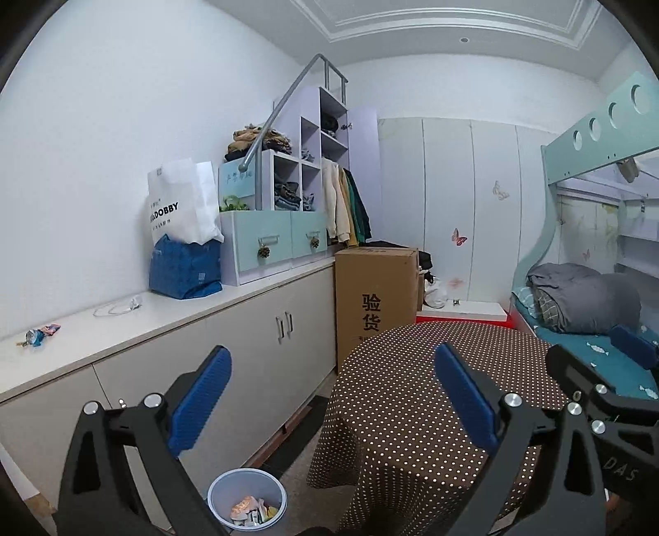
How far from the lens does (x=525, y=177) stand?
1.421 metres

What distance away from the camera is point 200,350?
2.168ft

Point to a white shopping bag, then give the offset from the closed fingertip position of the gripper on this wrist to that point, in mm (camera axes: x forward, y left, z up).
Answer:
(181, 205), offset (623, 529, 280)

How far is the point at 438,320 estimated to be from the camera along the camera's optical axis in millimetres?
1601

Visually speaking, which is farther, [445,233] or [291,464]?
[445,233]

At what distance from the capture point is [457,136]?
1.592 m

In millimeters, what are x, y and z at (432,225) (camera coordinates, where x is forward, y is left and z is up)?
(1831, -785, 391)

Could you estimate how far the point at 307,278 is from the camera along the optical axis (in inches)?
48.55

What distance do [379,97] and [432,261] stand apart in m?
1.483

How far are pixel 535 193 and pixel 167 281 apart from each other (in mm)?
2362

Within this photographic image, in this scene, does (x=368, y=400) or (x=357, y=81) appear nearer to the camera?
(x=368, y=400)

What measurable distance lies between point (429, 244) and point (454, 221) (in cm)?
27.5

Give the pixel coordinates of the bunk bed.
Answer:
[575, 163]

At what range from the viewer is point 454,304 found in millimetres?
1751

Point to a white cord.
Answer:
(117, 307)

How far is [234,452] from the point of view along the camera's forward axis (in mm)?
761

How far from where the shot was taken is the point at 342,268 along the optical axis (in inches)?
56.23

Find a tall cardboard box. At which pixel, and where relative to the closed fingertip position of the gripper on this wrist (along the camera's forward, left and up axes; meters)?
(375, 300), offset (1.260, -0.242, -0.104)

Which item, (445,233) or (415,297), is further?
(445,233)

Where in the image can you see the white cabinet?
(234,349)

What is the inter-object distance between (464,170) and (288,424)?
2062 mm

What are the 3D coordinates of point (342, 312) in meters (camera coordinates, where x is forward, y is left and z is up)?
(1.488, -0.062, -0.216)

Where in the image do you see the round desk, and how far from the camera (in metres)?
[416,396], 0.394 metres
